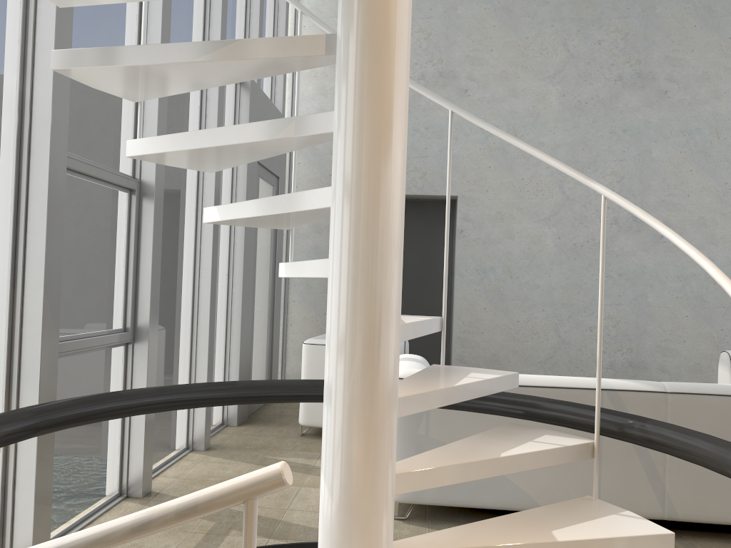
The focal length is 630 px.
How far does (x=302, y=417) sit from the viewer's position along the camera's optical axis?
4.56 metres

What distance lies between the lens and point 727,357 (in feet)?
16.3

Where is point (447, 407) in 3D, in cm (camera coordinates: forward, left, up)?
(269, -35, -56)

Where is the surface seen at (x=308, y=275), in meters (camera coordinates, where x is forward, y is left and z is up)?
(2.17, 0.20, -0.01)

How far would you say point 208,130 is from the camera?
78.9 inches

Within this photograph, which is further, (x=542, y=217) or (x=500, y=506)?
(x=542, y=217)

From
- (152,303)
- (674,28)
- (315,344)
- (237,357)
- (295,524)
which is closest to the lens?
(295,524)

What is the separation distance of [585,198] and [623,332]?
1436 mm

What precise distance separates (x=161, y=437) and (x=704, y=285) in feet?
18.0

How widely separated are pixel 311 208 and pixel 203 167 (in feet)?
2.29

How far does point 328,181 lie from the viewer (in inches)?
270

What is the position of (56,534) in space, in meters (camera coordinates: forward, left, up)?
(2.65, 1.30, -1.09)

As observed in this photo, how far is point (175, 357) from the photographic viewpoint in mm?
3887

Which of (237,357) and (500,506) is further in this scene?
(237,357)

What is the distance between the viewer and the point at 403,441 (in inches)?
119

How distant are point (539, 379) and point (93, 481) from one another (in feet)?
7.02

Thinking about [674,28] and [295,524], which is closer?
[295,524]

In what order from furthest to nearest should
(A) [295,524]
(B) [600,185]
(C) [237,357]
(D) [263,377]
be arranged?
(D) [263,377] > (C) [237,357] > (A) [295,524] > (B) [600,185]

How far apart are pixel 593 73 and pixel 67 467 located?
240 inches

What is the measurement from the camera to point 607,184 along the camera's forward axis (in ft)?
21.6

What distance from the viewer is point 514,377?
8.05 feet

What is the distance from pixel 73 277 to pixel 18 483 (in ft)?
2.79

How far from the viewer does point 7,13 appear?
2237mm
